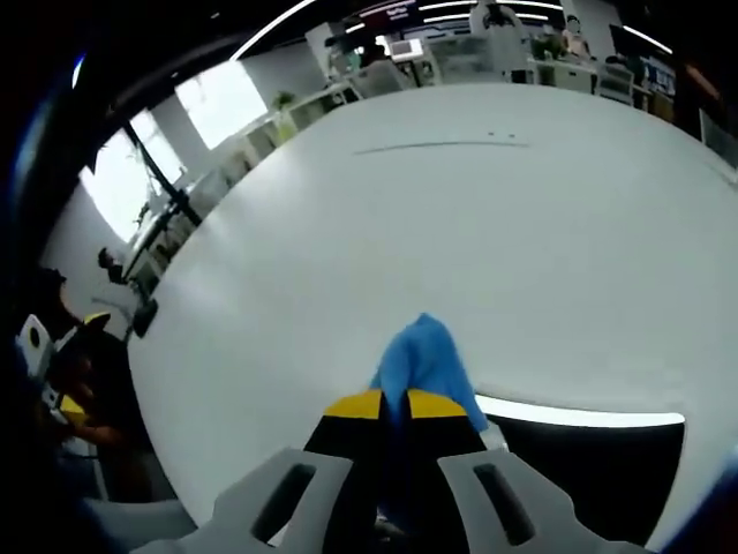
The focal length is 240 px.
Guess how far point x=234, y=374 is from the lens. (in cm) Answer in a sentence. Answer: It's about 18.7 centimetres away.
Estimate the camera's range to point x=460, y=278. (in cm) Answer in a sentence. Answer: I'd say 17.3 centimetres.
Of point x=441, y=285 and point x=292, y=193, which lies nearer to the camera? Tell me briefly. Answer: Point x=441, y=285, by the look of it.
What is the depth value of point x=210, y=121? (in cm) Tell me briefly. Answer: Estimated at 309.1 centimetres.
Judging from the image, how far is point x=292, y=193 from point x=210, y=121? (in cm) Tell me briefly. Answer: 517.8 centimetres
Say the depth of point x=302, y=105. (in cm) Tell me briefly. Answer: Looks like 298.5 centimetres.
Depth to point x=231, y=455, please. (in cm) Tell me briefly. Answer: Approximately 13.7 centimetres.
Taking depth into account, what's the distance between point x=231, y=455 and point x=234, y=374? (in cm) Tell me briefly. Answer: Estimated: 7.8 centimetres.
